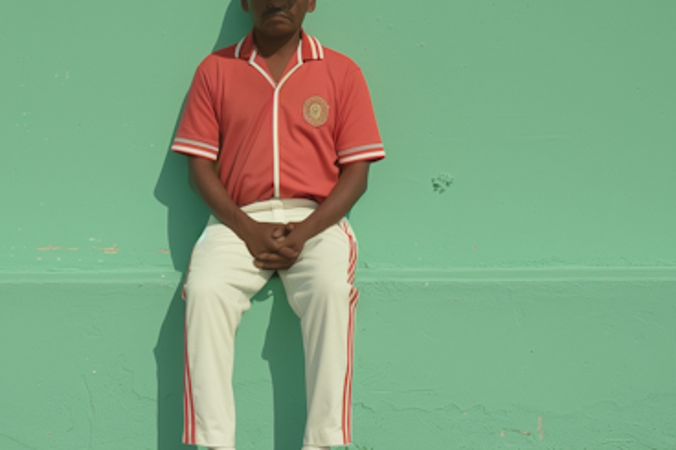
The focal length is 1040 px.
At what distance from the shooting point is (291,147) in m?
3.55

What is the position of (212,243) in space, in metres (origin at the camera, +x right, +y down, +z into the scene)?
(-0.43, 0.06, 3.51)

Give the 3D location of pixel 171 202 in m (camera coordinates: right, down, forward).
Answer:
(-0.60, -0.08, 3.73)

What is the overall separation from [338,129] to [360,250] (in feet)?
1.50

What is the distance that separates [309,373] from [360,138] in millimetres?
819

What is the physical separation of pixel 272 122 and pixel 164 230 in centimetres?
58

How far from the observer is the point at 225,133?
3.60m

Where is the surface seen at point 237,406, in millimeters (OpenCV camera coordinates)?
(-357, 645, 3697)

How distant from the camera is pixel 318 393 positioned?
3.47m

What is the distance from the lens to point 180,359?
369 centimetres

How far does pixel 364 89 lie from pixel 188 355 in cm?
110

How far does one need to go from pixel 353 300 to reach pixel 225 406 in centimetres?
56

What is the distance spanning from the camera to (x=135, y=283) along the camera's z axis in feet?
12.0

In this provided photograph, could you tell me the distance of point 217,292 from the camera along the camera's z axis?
3.42 meters

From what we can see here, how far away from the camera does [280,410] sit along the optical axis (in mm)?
3710

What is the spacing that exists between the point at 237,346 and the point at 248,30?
1.13 m

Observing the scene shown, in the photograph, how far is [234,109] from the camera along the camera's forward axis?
3.56 m

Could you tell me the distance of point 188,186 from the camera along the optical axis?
3.73m
